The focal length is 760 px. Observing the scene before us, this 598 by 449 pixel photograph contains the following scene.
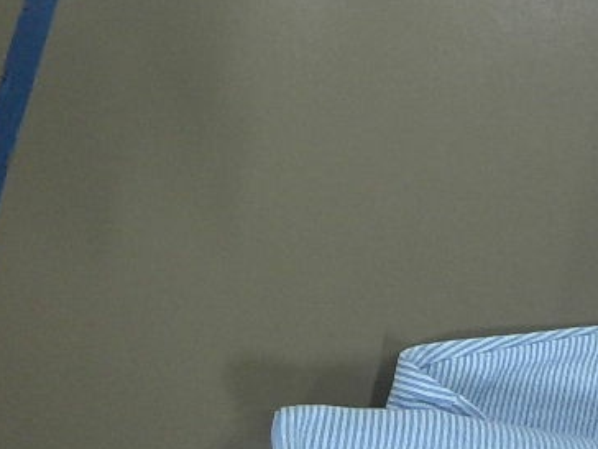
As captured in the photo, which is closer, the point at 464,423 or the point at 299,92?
the point at 464,423

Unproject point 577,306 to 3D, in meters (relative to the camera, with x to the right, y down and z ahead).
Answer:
(0.105, 0.031, 0.283)

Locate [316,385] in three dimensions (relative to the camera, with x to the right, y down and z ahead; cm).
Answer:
(0.6, 5.5, 26.7)

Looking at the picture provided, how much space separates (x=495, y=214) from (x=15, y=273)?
0.540ft

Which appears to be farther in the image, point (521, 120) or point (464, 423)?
point (521, 120)

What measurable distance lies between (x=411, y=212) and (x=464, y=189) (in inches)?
0.87

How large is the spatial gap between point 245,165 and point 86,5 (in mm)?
74

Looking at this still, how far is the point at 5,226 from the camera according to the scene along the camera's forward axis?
252 mm

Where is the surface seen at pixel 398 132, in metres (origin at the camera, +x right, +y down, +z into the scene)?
(0.036, -0.033, 0.274)

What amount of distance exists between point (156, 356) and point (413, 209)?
10.0cm

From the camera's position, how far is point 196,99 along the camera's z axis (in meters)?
0.263

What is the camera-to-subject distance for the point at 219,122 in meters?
0.264

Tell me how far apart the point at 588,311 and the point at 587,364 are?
0.064ft

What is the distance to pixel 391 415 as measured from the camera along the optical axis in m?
0.247

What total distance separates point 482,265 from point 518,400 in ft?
0.166

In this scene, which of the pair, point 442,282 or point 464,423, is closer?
point 464,423

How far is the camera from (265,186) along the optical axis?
26.6cm

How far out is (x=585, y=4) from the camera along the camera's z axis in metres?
0.288

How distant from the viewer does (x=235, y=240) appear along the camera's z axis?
26.3 centimetres

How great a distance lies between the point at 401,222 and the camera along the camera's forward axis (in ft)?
0.895

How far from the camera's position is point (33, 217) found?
254 millimetres
